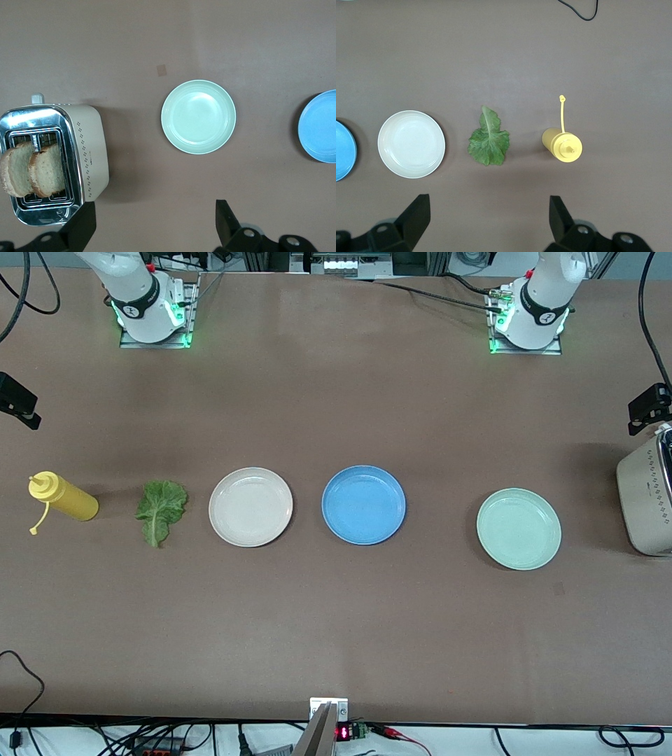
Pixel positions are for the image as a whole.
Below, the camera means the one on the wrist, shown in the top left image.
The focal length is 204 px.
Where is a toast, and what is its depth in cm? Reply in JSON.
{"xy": [31, 170], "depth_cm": 36.5}
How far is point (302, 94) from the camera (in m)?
0.551
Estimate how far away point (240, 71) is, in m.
0.549
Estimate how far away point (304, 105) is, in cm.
55.5
